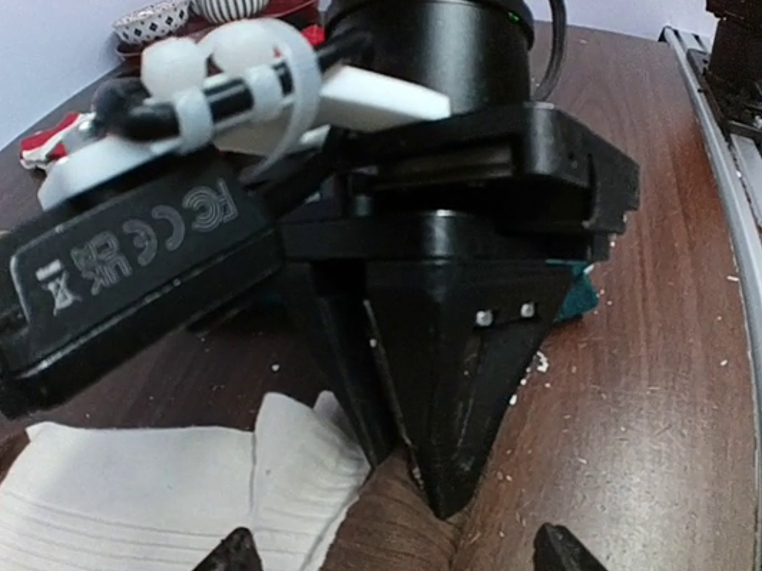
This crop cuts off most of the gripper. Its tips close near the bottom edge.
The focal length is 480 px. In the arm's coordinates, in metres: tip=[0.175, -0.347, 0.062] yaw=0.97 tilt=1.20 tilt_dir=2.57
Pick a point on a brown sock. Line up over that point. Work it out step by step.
Brown sock: at (380, 564)
Where the gripper would land: (401, 567)
Gap right in the picture: about -0.006 m
Gap up in the picture: about 0.001 m
Picture right, in the arm's axes = (cos(yaw), sin(yaw)) = (cos(0.97), sin(0.97)) = (0.565, 0.825)
Picture up, in the arm's axes = (-sin(yaw), cos(yaw)) = (-0.825, 0.565)
Move = gap right * picture right + gap up * picture up = -0.006 * (0.565, 0.825) + 0.001 * (-0.825, 0.565) = (-0.004, -0.004) m
Target = tip + move = (0.175, -0.347) + (-0.004, -0.004) = (0.171, -0.351) m
Distance to move = sqrt((-0.004)^2 + (-0.004)^2) = 0.006 m
Lined up to begin with (within 0.02 m)? 0.006 < 0.02, so yes
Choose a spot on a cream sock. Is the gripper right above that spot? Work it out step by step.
Cream sock: at (136, 507)
Where the gripper would land: (401, 567)
Gap right in the picture: about -0.102 m
Gap up in the picture: about 0.023 m
Picture right, in the arm's axes = (cos(yaw), sin(yaw)) = (cos(0.97), sin(0.97)) = (0.565, 0.825)
Picture up, in the arm's axes = (-sin(yaw), cos(yaw)) = (-0.825, 0.565)
Move = gap right * picture right + gap up * picture up = -0.102 * (0.565, 0.825) + 0.023 * (-0.825, 0.565) = (-0.077, -0.071) m
Target = tip + move = (0.175, -0.347) + (-0.077, -0.071) = (0.098, -0.418) m
Distance to move = sqrt((-0.077)^2 + (-0.071)^2) = 0.105 m
Lined up (within 0.02 m)? 0.105 >= 0.02, so no
